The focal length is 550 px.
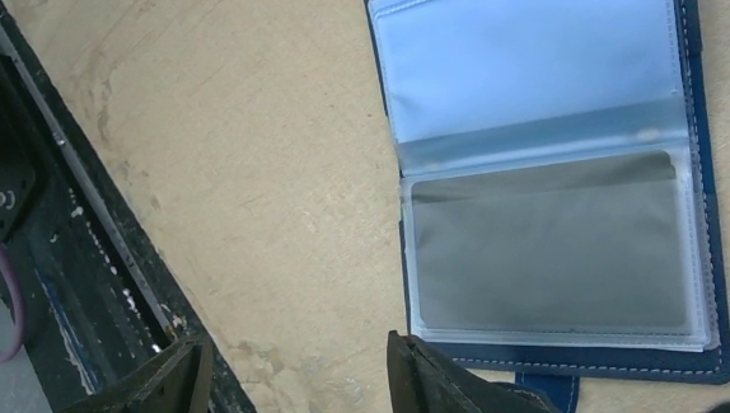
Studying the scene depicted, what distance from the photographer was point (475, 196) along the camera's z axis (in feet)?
0.67

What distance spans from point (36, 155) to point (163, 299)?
0.15 metres

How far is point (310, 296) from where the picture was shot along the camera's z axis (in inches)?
9.94

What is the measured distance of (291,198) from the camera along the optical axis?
260 mm

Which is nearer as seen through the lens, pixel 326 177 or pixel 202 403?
pixel 202 403

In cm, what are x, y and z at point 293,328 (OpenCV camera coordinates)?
(-3.4, 5.8, 25.7)

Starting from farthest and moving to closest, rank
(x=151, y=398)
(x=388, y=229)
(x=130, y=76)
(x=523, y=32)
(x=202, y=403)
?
(x=130, y=76)
(x=388, y=229)
(x=523, y=32)
(x=202, y=403)
(x=151, y=398)

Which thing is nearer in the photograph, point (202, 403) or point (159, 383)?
point (159, 383)

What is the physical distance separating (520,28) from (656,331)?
104 mm

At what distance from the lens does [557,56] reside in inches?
7.22

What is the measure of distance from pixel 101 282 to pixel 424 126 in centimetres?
23.3

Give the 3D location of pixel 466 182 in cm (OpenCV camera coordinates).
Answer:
(3.6, -0.9, 20.7)

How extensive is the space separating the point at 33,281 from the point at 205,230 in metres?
0.16

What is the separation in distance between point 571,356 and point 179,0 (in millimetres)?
263

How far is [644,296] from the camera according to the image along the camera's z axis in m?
0.18

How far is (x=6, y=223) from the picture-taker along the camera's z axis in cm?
36.7

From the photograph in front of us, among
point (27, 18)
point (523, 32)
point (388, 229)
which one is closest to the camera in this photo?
point (523, 32)

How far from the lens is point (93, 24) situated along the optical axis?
0.34 metres

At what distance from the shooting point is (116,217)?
32.6 centimetres

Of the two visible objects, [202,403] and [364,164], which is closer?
[202,403]

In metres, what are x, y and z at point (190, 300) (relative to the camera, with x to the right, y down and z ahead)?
(-0.096, 0.051, 0.292)

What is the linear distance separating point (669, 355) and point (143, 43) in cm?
30.0

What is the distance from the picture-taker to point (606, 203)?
0.605 ft
